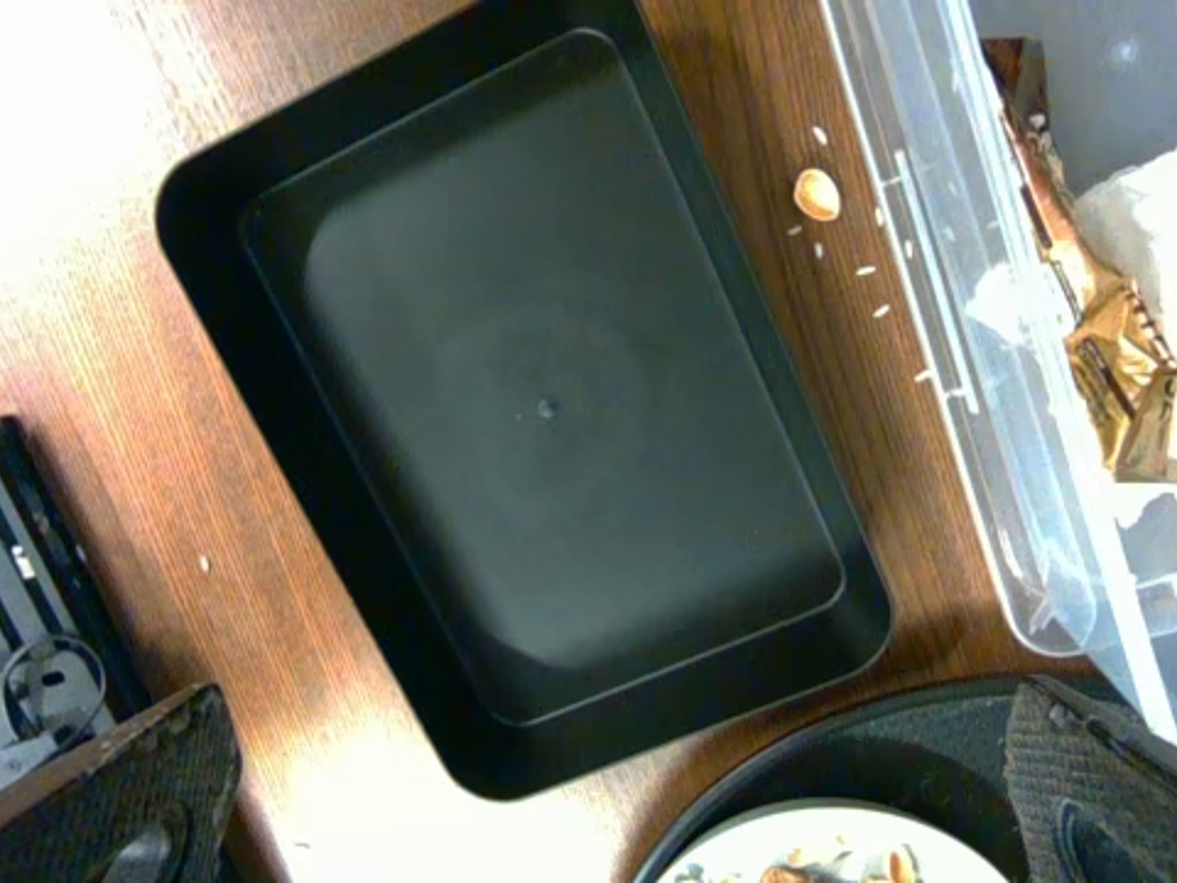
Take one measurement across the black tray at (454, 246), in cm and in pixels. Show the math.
Actual size ~ 27.6 cm
Edge pixels: (372, 61), (663, 740)
Size in the image = sqrt((663 - 372)**2 + (740 - 61)**2) = 739 px
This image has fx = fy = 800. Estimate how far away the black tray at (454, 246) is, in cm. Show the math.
Depth = focal length * actual size / size in the image = 800 * 27.6 / 739 = 29.9 cm
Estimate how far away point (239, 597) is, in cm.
35.1
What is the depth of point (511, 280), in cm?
31.5
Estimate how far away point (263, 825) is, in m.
0.37
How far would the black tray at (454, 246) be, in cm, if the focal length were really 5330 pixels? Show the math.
Depth = focal length * actual size / size in the image = 5330 * 27.6 / 739 = 199.1 cm
